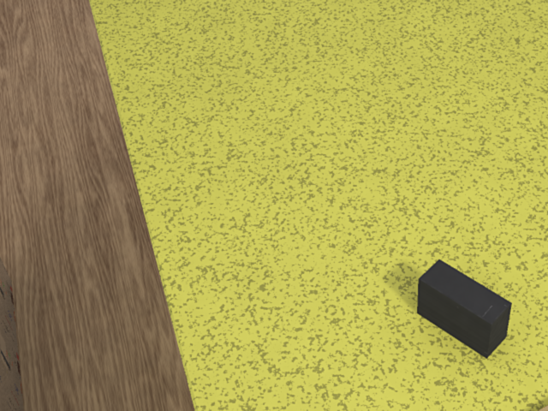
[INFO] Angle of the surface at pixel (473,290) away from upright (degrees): 90
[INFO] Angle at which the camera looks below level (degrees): 44
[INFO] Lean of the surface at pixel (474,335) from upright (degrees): 0
